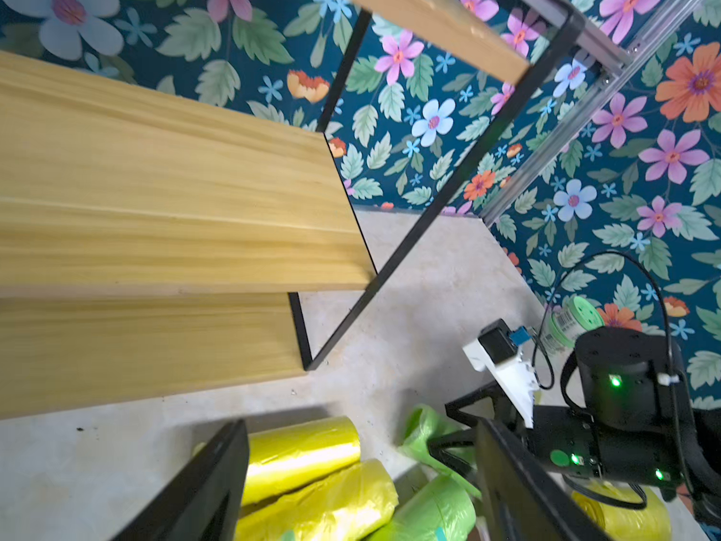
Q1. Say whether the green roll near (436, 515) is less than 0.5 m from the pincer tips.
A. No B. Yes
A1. B

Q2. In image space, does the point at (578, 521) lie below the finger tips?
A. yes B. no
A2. A

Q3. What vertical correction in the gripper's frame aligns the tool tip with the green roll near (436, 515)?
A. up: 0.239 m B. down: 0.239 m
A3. B

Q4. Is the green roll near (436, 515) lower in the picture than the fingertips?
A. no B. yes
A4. B

